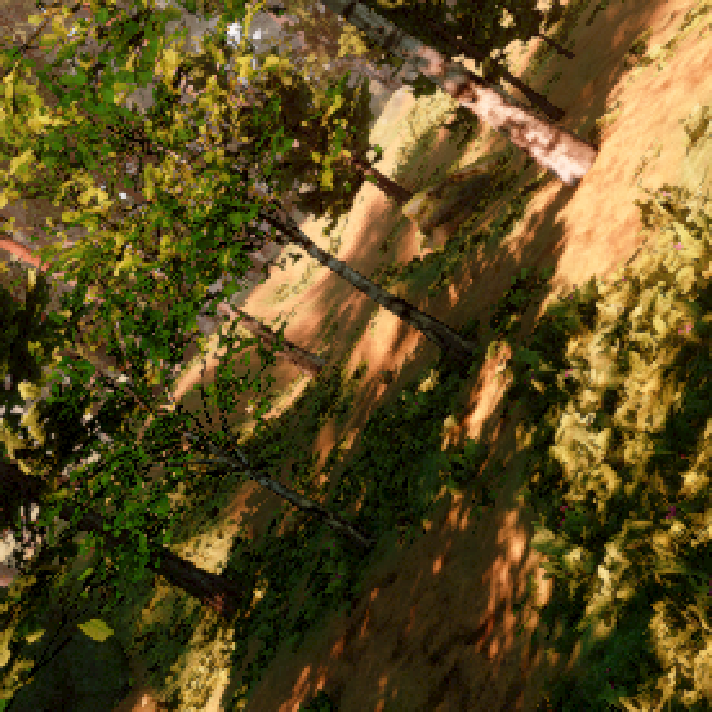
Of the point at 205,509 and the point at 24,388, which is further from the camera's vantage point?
the point at 205,509

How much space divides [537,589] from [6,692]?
407 inches

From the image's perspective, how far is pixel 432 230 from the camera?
833 inches

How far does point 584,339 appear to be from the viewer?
32.6ft

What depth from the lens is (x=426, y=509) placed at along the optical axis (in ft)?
39.0

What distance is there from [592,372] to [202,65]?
18.7 m

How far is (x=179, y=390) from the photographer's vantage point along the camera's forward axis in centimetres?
3359

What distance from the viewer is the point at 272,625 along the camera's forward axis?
14976mm

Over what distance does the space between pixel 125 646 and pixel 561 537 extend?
50.5 feet

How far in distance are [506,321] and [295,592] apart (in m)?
6.19

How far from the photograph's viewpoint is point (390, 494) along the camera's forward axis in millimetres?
13171

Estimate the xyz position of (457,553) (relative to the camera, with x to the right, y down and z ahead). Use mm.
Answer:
(1301, 2342, 10471)

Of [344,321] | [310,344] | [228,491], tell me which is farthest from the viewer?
[310,344]

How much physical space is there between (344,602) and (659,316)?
21.6 feet

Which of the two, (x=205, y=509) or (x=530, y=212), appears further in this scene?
(x=205, y=509)

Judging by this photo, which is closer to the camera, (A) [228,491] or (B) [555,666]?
(B) [555,666]

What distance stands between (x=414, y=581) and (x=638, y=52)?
1089 centimetres

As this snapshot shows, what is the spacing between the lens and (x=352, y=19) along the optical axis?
12.7m

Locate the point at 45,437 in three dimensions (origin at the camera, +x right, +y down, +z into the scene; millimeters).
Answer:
(-4873, 1175, 13969)

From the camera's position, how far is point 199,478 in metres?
23.4

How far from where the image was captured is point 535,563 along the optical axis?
849cm

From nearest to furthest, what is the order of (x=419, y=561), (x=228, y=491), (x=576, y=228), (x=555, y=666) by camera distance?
(x=555, y=666), (x=419, y=561), (x=576, y=228), (x=228, y=491)

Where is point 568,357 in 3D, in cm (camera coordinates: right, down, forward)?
(251, -2, 951)
